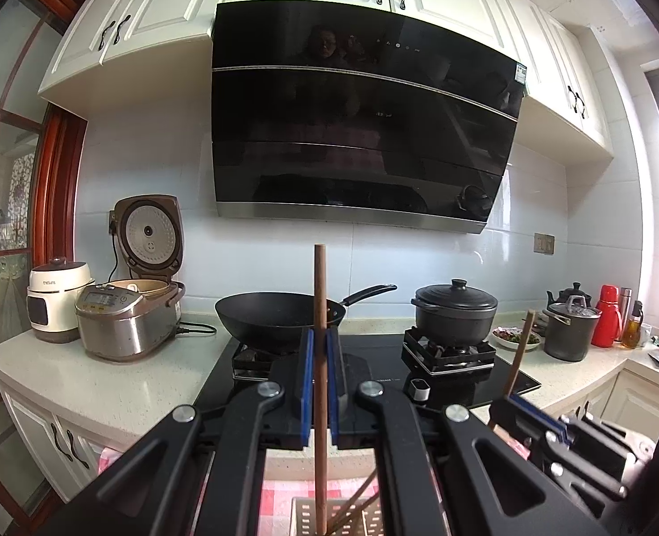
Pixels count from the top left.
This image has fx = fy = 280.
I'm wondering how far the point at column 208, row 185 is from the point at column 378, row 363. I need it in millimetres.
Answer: About 765 millimeters.
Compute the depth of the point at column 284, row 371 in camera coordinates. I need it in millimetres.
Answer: About 93 millimeters.
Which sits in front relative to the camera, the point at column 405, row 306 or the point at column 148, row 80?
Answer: The point at column 148, row 80.
